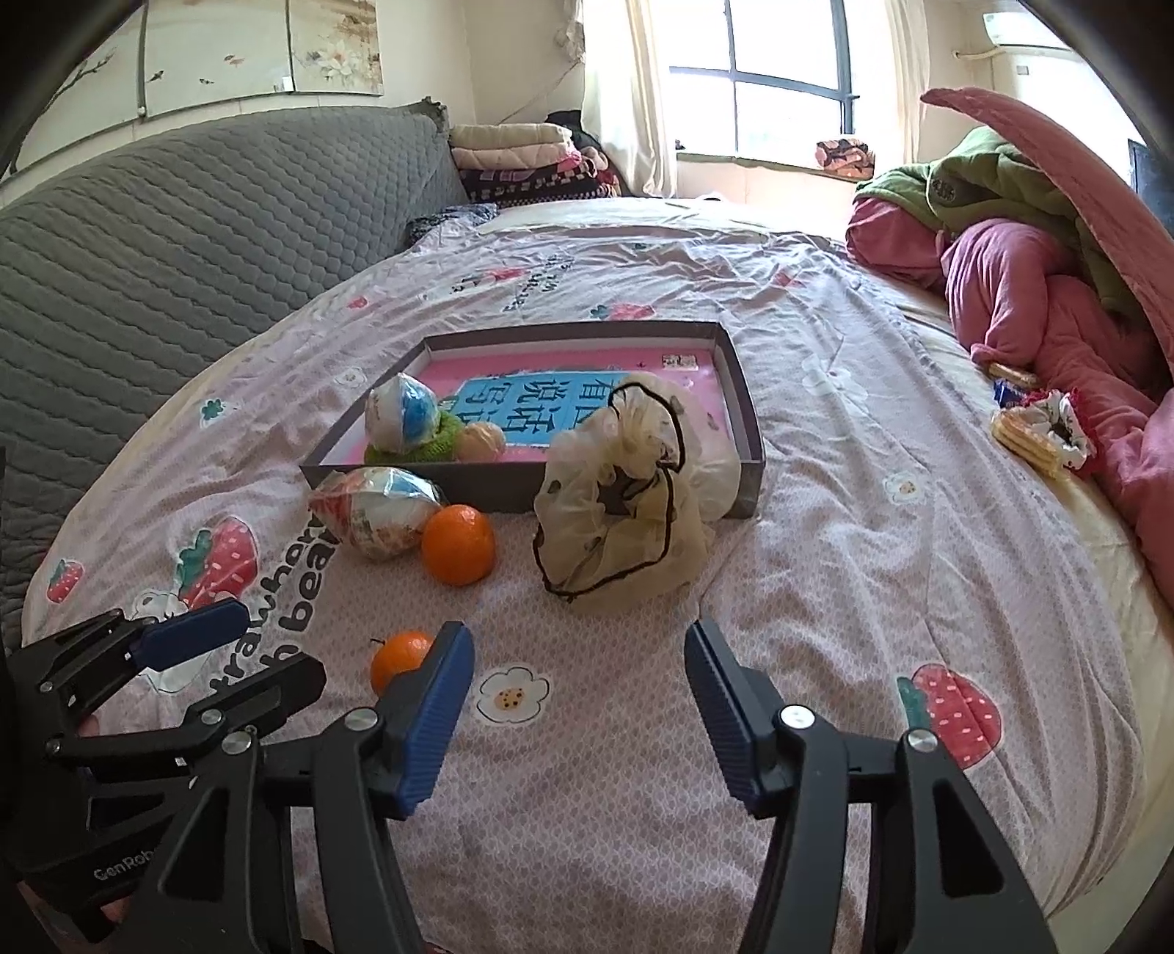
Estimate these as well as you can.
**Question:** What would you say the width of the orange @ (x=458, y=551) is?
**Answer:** 3.8 centimeters

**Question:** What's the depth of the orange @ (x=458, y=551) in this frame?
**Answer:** 21.3 centimeters

